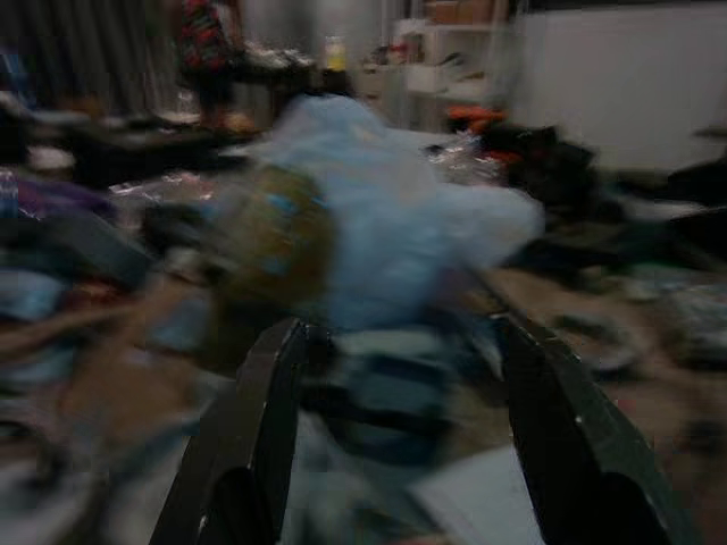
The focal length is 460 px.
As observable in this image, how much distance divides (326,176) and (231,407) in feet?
0.706

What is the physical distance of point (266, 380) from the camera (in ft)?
0.263

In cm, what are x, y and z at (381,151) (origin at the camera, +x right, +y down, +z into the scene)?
(0.5, -7.5, 28.8)

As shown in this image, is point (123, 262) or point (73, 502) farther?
point (123, 262)

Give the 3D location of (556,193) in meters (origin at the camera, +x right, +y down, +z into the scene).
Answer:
(0.205, -0.088, 0.519)

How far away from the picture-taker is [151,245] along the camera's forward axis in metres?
0.405

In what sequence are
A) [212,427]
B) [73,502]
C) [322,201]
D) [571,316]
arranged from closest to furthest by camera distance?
[212,427], [73,502], [322,201], [571,316]

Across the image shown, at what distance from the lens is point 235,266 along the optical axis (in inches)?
10.86

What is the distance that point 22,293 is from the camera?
332mm

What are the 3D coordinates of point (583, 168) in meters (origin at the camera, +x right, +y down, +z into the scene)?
(0.233, -0.115, 0.514)

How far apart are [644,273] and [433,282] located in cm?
22.7

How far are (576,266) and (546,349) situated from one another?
0.366 metres

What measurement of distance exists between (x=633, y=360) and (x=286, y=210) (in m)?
0.248

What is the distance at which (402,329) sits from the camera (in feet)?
0.991

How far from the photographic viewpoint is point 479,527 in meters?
0.191

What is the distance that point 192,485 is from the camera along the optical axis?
0.218 ft

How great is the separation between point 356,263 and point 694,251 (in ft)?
1.053

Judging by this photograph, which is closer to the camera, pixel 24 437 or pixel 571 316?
pixel 24 437

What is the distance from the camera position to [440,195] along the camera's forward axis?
0.304 meters

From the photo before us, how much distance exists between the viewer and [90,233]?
1.210 ft

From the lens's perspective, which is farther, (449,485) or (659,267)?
(659,267)

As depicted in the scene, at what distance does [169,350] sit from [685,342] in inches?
13.59

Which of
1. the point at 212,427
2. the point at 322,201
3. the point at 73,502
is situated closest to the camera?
the point at 212,427
